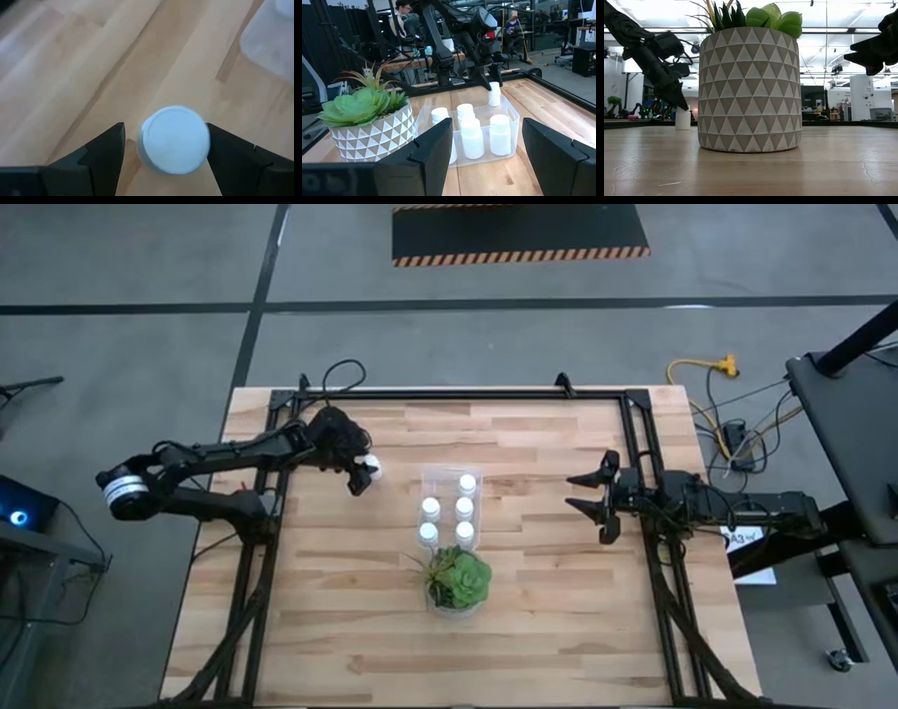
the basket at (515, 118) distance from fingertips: 23.9 cm
